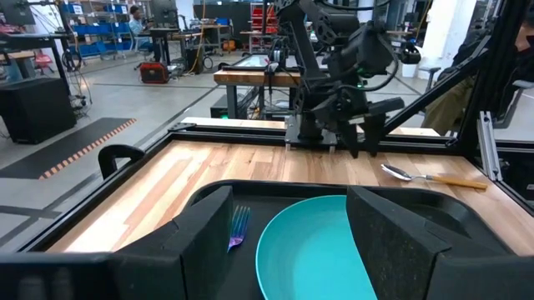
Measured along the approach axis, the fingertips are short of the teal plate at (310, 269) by 0.172 m.
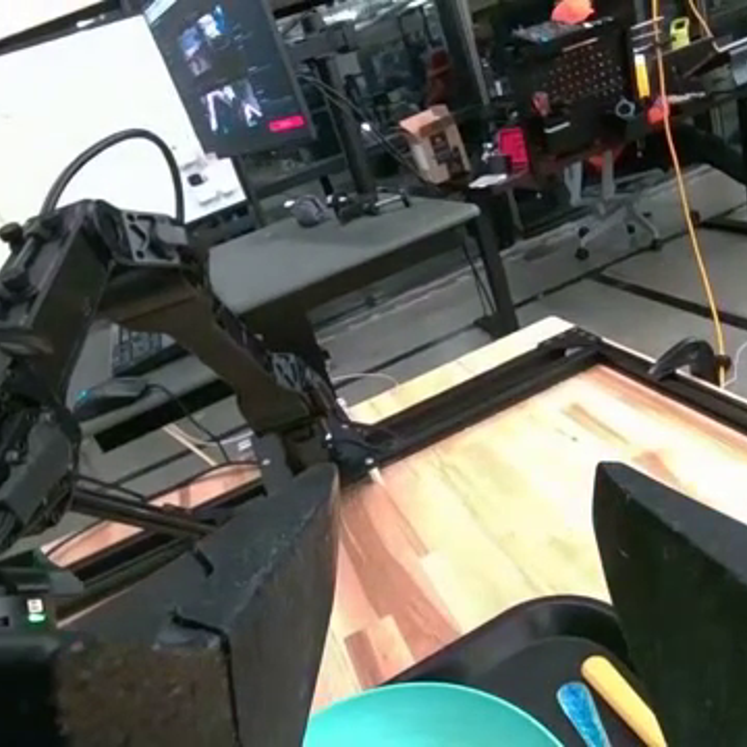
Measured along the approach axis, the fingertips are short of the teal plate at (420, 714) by 0.233 m.
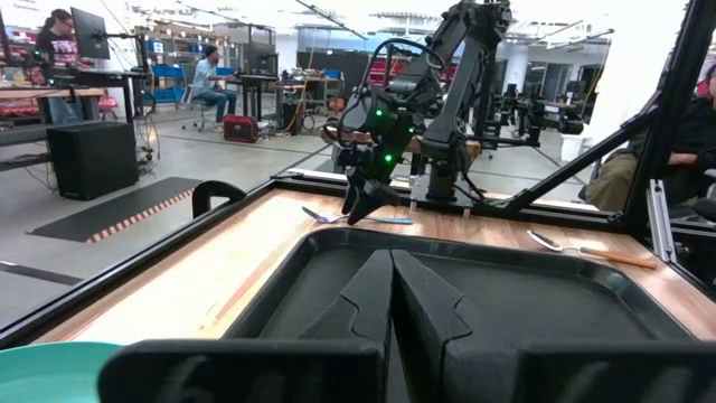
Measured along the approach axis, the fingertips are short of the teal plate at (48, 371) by 0.118 m.
